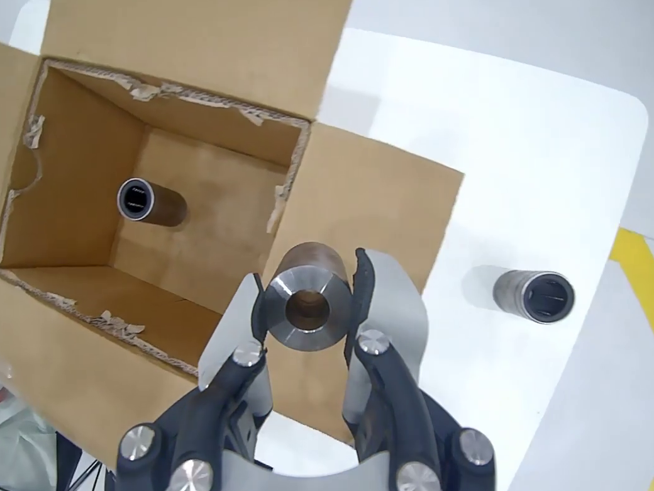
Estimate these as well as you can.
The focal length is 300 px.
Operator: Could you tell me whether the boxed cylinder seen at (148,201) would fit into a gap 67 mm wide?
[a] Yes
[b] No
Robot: a
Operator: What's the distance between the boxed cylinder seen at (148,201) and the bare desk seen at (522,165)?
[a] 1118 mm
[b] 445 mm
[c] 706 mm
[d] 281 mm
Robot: b
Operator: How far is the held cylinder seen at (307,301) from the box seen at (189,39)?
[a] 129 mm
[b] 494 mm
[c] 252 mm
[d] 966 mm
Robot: c
